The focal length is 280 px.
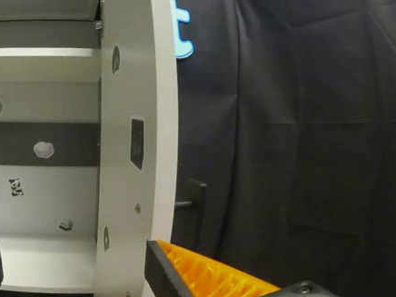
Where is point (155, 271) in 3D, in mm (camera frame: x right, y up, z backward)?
(-15, -70, -125)

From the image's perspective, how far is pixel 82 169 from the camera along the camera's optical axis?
0.607 metres

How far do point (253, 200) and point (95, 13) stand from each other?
726 millimetres

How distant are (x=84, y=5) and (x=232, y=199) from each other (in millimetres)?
738

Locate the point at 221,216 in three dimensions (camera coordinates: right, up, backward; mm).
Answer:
(96, -249, -889)

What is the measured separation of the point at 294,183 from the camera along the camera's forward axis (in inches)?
29.22

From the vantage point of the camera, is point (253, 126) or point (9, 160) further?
point (253, 126)

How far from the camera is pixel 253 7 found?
32.39 inches

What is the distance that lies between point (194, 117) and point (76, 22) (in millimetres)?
439

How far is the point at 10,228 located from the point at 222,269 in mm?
635

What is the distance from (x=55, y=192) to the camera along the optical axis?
57.9cm

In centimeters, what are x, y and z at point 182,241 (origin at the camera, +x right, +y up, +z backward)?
(-2.2, -33.0, -84.0)

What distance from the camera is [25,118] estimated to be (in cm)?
52.0

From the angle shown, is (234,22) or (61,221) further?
(234,22)

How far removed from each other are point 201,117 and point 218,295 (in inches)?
29.26

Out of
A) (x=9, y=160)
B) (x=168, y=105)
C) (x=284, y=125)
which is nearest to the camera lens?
(x=168, y=105)

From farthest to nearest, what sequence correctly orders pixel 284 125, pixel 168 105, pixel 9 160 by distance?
pixel 284 125
pixel 9 160
pixel 168 105

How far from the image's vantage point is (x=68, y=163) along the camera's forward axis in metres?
0.588

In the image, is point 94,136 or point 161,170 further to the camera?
point 94,136

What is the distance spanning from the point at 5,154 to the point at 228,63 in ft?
2.355

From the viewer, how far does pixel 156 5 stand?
0.155 m

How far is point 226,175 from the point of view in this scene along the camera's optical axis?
0.876m

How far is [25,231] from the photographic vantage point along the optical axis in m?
0.551
